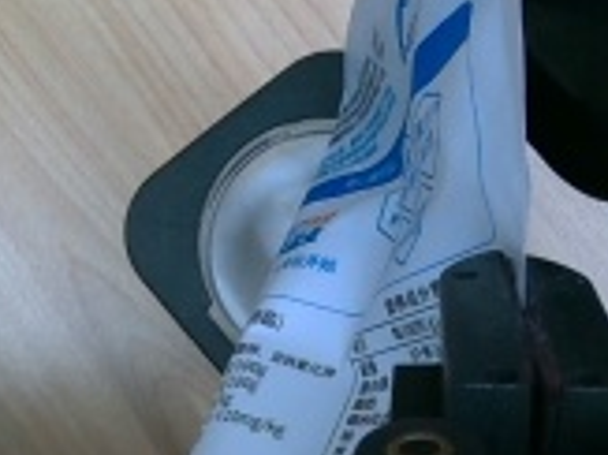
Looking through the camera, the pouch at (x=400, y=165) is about 14 cm away.
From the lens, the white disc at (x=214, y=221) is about 19 cm away.
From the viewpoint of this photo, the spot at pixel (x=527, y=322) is 9 cm away.
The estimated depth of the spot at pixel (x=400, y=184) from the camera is 14 cm.
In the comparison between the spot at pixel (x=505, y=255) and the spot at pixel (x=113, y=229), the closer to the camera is the spot at pixel (x=505, y=255).
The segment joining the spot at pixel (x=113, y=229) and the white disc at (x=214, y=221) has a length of 9 cm.
